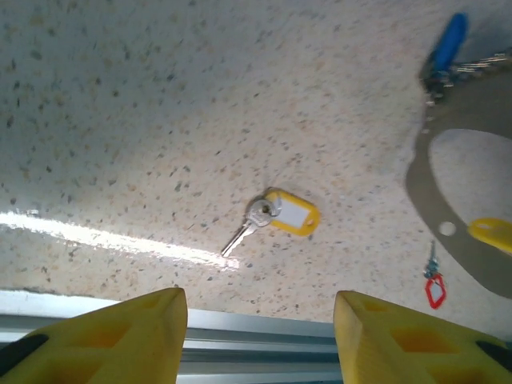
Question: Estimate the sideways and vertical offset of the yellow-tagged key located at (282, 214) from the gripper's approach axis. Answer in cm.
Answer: Aligning the claw with the yellow-tagged key located at (282, 214) in the gripper frame takes 1.3 cm right and 3.0 cm down.

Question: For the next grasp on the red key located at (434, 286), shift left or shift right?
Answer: right

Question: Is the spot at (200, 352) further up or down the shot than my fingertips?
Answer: In the shot, the spot at (200, 352) appears further down.

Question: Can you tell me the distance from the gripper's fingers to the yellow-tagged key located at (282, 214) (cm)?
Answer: Around 10.6 cm to the yellow-tagged key located at (282, 214).

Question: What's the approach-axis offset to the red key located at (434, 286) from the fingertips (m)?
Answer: Approx. 0.167 m.

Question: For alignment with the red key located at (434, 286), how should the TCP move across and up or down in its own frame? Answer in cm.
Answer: Aligning the claw with the red key located at (434, 286) in the gripper's own frame takes 17.3 cm right and 15.2 cm down.

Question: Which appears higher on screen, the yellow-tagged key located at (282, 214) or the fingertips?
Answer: The yellow-tagged key located at (282, 214) is higher in the photo.

